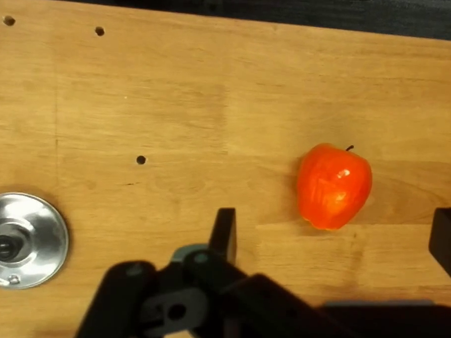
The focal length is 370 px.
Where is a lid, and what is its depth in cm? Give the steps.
Position in the image: (14, 233)
Edge pixels: (10, 288), (18, 192)
Span in pixels = √((18 − 10)² + (288 − 192)²) = 96 px
Real span ≈ 9.3 cm
Depth = focal length × real span ÷ span in pixels = 370 × 9.3 ÷ 96 = 35.8 cm
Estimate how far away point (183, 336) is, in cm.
39.9
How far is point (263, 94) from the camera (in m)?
0.39
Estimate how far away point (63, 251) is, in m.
0.36
